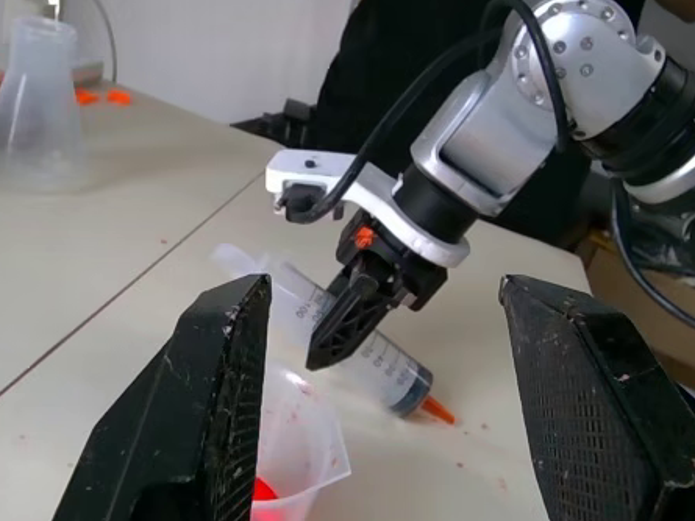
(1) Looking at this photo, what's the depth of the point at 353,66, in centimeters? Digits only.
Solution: 80.9
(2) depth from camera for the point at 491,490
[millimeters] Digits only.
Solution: 363
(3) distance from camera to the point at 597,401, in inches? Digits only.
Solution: 2.7
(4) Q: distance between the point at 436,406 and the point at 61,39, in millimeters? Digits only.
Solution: 396
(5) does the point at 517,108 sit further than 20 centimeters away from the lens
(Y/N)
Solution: Y
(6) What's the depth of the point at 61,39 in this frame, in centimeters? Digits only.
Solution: 47.0
